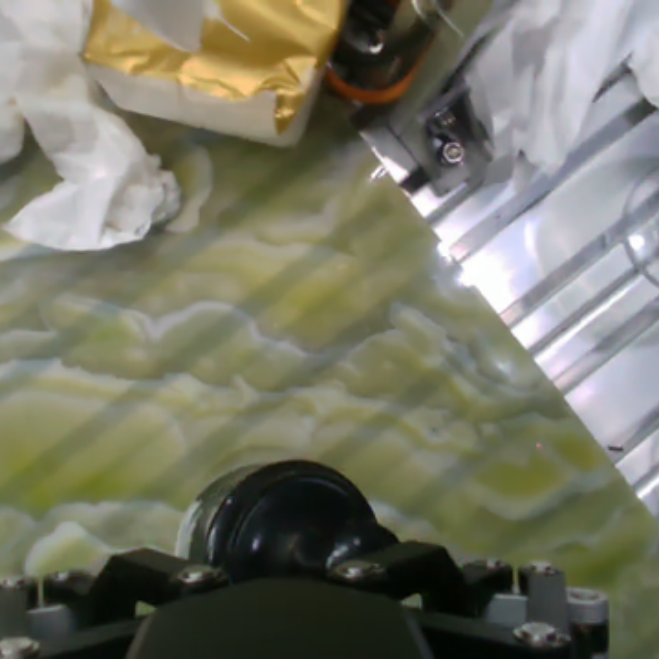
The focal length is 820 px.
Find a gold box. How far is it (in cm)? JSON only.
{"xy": [205, 54], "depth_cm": 33.0}
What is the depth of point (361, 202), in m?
0.387
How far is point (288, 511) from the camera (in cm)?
22.3
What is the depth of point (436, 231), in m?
0.389
